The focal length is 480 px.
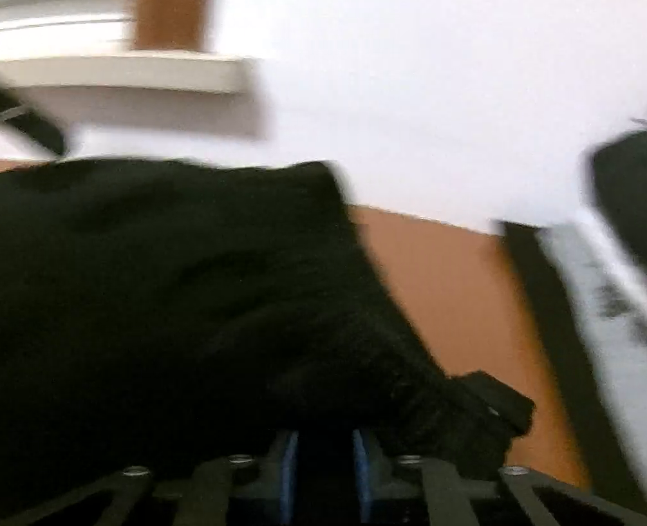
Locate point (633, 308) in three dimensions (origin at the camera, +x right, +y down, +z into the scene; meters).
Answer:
(0.204, 0.023, 0.273)

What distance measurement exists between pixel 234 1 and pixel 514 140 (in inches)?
10.05

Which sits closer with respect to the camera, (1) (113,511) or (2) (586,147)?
(1) (113,511)

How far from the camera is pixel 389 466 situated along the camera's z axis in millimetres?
97

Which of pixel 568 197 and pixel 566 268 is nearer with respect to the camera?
pixel 566 268

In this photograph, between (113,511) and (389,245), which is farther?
(389,245)

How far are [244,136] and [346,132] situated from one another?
3.37 inches

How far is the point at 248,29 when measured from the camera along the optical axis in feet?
1.187

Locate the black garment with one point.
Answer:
(124, 294)

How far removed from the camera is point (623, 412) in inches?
8.32

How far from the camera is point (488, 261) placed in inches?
14.50

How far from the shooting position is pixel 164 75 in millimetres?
349

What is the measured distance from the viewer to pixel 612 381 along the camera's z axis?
23.3 cm

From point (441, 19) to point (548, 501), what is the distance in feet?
1.184

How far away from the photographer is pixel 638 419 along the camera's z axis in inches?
7.99

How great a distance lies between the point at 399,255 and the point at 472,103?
14.3 cm

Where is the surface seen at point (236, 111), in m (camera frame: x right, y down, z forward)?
(-0.073, -0.130, 0.395)

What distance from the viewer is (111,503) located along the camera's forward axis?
0.073 metres
